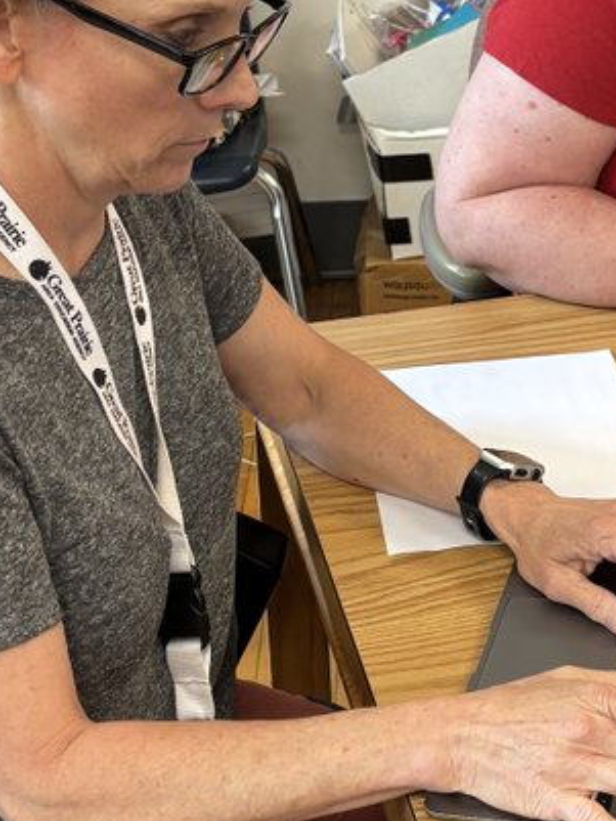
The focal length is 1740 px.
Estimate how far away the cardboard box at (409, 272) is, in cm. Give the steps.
Edge pixels: (372, 202), (371, 315)
True size ≈ 19.5 cm
Size in the image = sqrt((372 - 371)^2 + (315 - 202)^2) = 113 px
Depth = focal length * true size / size in the image = 1740 * 19.5 / 113 = 300.3 cm
